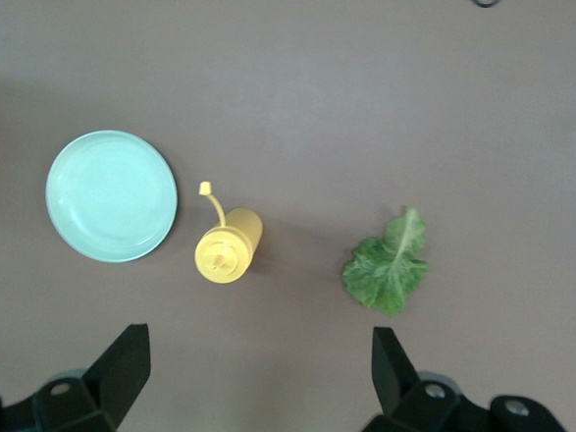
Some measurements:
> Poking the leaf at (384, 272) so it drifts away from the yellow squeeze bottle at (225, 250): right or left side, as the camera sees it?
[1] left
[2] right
[1] left
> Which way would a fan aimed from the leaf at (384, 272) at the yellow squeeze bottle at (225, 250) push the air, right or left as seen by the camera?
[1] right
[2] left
[2] left
